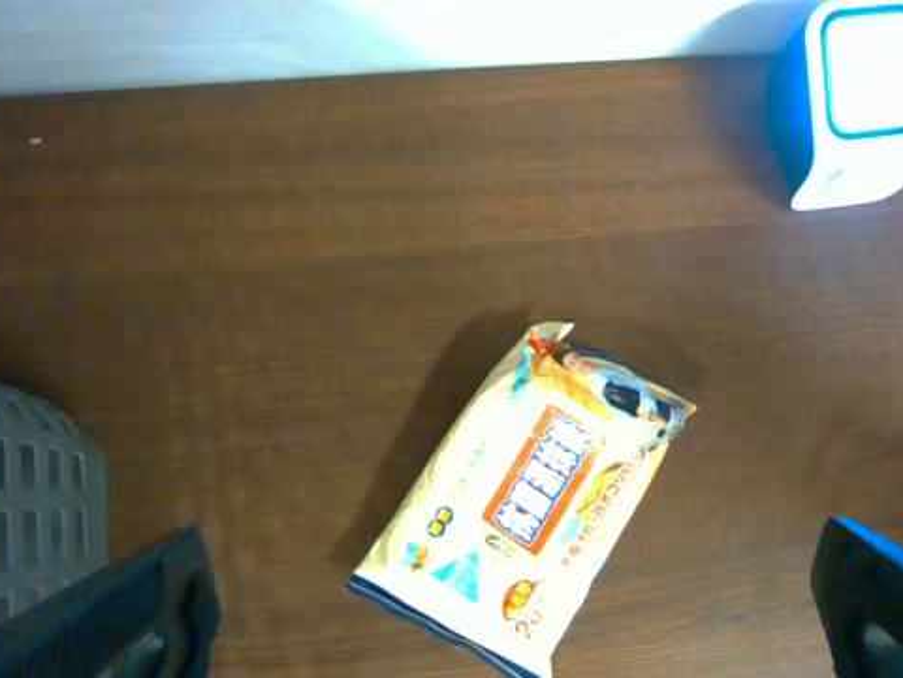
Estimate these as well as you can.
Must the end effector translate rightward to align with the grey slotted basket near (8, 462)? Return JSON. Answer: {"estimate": false}
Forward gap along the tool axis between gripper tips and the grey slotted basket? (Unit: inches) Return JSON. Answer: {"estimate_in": 6.8}
